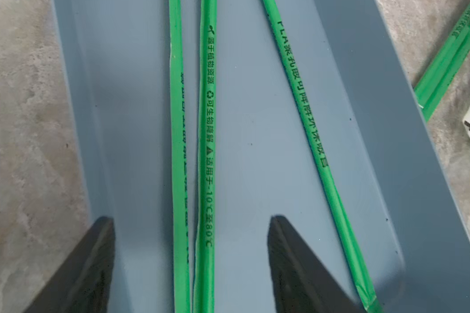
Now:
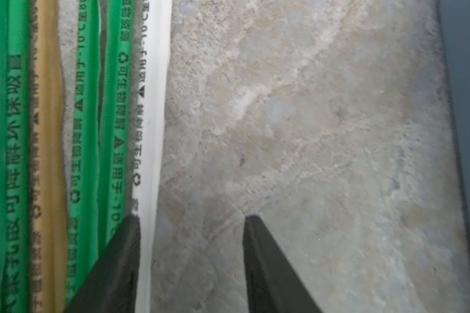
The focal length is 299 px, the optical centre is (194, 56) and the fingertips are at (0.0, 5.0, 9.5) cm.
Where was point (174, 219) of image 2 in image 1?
out of view
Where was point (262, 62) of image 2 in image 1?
out of view
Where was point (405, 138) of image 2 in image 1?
[38, 58]
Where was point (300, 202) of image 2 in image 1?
out of view
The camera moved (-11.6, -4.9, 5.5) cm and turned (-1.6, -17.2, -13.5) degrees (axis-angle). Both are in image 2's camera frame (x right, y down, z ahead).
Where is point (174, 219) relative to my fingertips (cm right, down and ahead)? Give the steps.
Match in image 1: out of view, so can't triangulate
Estimated depth ≈ 10.9 cm
Right of the camera ≈ -0.7 cm
Down from the camera ≈ 5.6 cm
Offset = (right, down, depth) - fingertips = (-0.7, 5.6, 10.9) - (0.0, 5.0, 9.5) = (-0.7, 0.6, 1.4) cm
Between the fingers? maybe
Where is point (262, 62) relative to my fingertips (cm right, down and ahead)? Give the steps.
Match in image 1: out of view, so can't triangulate
Estimated depth ≈ 12.3 cm
Right of the camera = (x - centre x) * depth / focal length = (262 - 194) * 12.3 / 299 = 2.8 cm
Down from the camera = (y - centre y) * depth / focal length = (62 - 56) * 12.3 / 299 = 0.2 cm
Offset = (right, down, depth) - fingertips = (2.8, 0.2, 12.3) - (0.0, 5.0, 9.5) = (2.8, -4.8, 2.8) cm
Between the fingers? no
